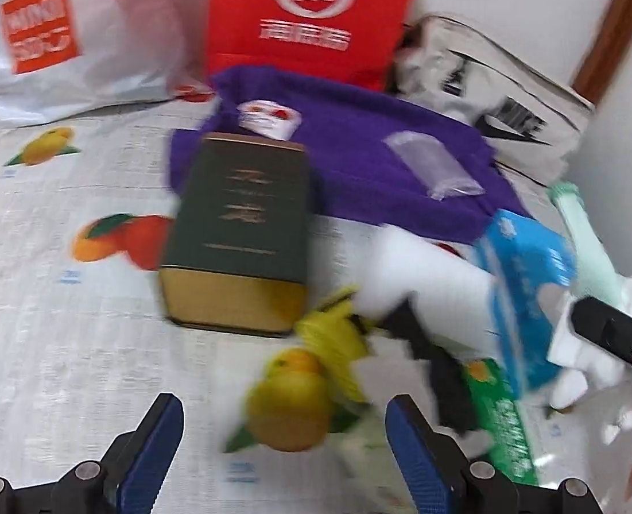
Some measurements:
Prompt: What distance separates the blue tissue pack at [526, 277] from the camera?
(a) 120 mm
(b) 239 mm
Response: b

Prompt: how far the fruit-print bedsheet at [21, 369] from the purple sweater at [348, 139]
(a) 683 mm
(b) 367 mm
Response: b

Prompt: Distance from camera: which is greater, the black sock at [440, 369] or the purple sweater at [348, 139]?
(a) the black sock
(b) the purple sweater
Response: b

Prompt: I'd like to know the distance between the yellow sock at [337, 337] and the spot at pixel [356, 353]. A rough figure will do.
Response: 14 mm

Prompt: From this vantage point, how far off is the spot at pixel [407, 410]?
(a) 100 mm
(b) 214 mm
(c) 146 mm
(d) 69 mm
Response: a

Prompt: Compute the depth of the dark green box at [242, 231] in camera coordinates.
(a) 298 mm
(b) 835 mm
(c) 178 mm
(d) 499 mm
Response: c

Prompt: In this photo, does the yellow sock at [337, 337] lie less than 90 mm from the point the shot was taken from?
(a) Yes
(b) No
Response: b

